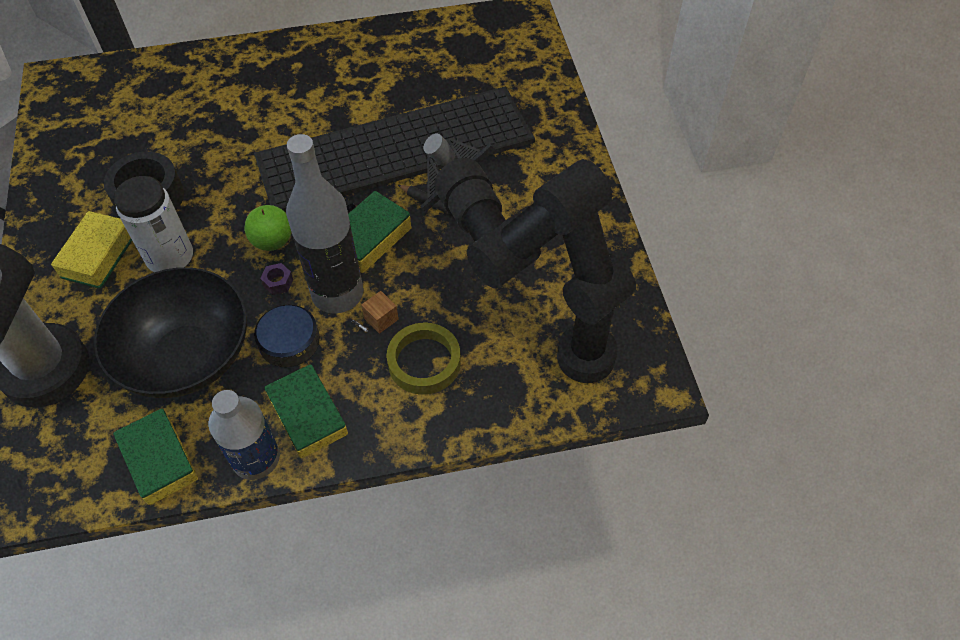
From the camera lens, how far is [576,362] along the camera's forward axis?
115.1 centimetres

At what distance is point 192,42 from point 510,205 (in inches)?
26.78

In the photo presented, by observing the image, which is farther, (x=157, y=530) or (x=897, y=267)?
(x=897, y=267)

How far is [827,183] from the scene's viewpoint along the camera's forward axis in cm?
222.9

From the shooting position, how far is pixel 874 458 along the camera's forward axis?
5.960 feet

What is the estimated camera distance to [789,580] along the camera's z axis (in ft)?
5.511

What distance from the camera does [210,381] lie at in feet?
3.677

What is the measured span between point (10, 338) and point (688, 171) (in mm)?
1684

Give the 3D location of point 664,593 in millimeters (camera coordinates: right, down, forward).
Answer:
(355, 526, 1668)

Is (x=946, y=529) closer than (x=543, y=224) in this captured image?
No

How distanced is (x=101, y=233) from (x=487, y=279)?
61.7cm

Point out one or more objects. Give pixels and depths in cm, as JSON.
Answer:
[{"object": "bowl", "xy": [171, 332], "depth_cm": 121.6}, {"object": "sponge", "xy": [155, 456], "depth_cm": 108.5}]

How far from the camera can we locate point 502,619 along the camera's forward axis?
1643 millimetres

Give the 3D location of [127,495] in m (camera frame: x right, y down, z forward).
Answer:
(-0.443, 0.221, 1.090)

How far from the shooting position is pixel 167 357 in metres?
1.194

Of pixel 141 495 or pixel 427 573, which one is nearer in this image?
pixel 141 495

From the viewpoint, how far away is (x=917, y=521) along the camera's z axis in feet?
5.716

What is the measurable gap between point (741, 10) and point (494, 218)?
113.3 centimetres
